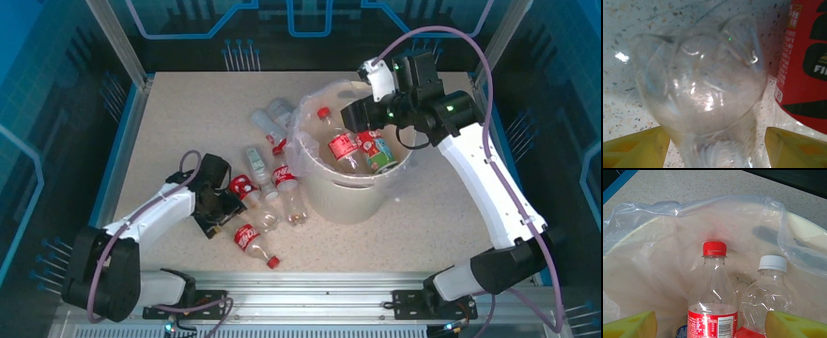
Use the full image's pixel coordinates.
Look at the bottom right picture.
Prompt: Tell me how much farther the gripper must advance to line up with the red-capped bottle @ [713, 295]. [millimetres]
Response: Approximately 87 mm.

